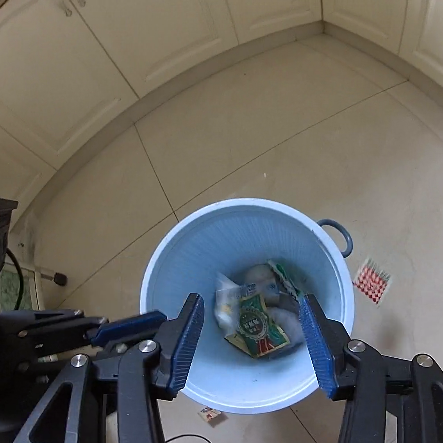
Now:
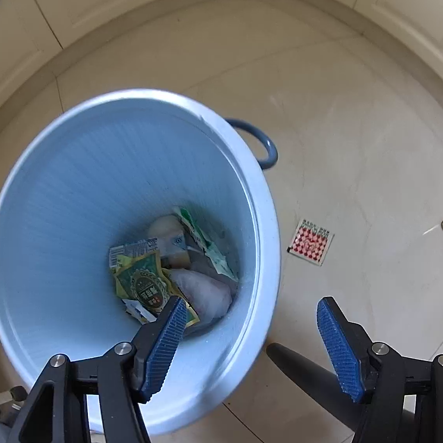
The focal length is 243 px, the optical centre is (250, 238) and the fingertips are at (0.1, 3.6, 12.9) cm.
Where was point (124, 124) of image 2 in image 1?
[250, 217]
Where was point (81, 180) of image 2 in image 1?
[208, 246]
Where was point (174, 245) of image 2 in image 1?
[269, 290]
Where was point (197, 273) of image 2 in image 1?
[285, 310]
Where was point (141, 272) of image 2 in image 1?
[247, 308]
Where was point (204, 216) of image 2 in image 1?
[292, 268]
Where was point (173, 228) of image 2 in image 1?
[267, 276]
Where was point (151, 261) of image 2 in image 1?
[256, 300]
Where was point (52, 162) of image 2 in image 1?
[193, 237]
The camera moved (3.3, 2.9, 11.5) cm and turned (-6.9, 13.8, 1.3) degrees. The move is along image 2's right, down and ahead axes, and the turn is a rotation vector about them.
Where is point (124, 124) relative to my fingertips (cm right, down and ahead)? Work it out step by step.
Same point in image 1: (250, 217)
Lens distortion: too large to triangulate
Estimated depth ≈ 15.6 cm
Right of the camera ≈ -9.9 cm
Down from the camera ≈ -9.0 cm
Offset = (right, down, depth) - fingertips = (-9.9, -9.0, 15.6) - (0.1, 3.6, 12.9) = (-10.0, -12.6, 2.7) cm
Between the fingers? no
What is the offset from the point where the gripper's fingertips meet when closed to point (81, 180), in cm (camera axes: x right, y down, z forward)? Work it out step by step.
Same point in image 1: (208, 246)
Lens distortion: too large to triangulate
Estimated depth ≈ 18.9 cm
Right of the camera ≈ -16.4 cm
Down from the camera ≈ -5.6 cm
Offset = (right, down, depth) - fingertips = (-16.4, -5.6, 18.9) - (0.1, 3.6, 12.9) = (-16.5, -9.2, 6.0) cm
Between the fingers? no
